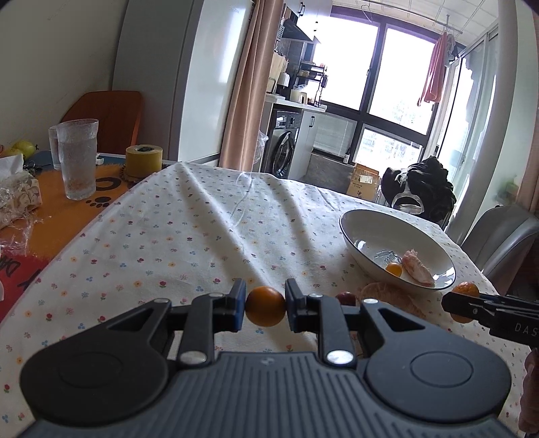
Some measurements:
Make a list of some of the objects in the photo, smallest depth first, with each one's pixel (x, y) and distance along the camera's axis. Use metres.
1. clear plastic pitcher: [77, 139], 0.289 m
2. pink meat piece: [413, 265], 0.326 m
3. white bowl: [366, 233], 0.401 m
4. yellow tape roll: [141, 161], 0.443 m
5. orange chair: [118, 113], 0.876 m
6. black washing machine: [279, 149], 1.878 m
7. cardboard box: [365, 181], 2.418 m

